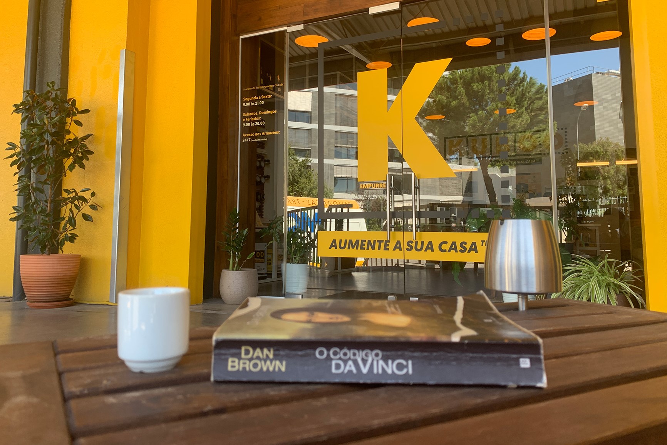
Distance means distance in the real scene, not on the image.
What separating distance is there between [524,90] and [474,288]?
1.76 m

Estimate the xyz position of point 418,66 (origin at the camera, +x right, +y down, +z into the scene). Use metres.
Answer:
(0.79, -1.46, 4.16)

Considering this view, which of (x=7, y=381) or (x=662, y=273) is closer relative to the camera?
(x=7, y=381)

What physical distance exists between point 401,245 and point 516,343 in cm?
358

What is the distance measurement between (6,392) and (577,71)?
13.8ft

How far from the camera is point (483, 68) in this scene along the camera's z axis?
3949 millimetres

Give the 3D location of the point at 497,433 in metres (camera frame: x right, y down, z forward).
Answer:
(0.18, 0.23, 0.47)

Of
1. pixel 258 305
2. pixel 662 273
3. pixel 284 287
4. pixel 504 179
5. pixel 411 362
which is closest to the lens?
pixel 411 362

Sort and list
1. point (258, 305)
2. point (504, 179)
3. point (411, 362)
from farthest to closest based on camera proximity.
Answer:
point (504, 179), point (258, 305), point (411, 362)

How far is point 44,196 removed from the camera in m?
4.39

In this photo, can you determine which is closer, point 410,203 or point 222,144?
point 410,203

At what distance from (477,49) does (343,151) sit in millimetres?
1523

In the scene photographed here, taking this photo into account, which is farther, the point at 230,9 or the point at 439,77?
the point at 230,9

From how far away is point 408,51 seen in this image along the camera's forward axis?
4.20m

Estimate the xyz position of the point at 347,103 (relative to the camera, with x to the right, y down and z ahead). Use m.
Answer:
(0.14, -1.19, 4.43)

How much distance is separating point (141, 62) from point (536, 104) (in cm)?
382

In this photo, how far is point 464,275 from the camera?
12.9 ft

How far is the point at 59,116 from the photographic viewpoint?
13.4ft

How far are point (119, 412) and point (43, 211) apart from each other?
4310 millimetres

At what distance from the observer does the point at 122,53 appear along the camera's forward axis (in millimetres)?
4266

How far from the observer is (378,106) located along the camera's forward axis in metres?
4.28

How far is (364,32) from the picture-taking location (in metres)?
4.38

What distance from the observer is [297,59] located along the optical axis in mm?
4617
